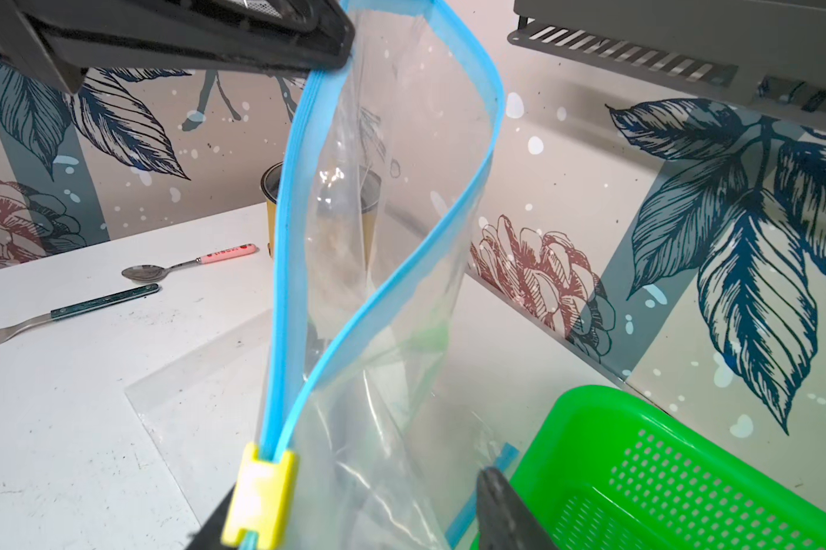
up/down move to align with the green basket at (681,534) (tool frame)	Down 0.270 meters
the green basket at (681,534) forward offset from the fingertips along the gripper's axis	0.152 meters
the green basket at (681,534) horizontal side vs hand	Right
